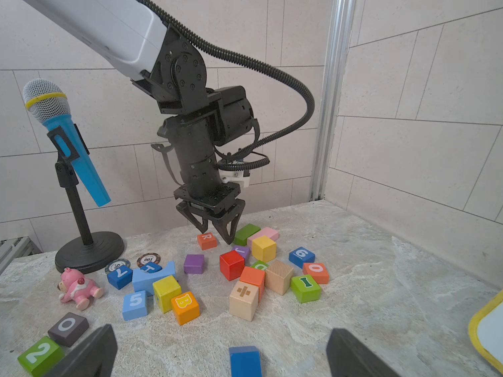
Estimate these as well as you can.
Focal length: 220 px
[request] Does moving the toy microphone at (x=45, y=98) to the image centre require increasing its x-coordinate?
[reply] yes
[request] If the arms must not cross, with one working from the image's left and the other from its right, which object goes to the left arm, the toy microphone at (x=45, y=98) or the blue block at (x=244, y=355)?
[reply] the toy microphone
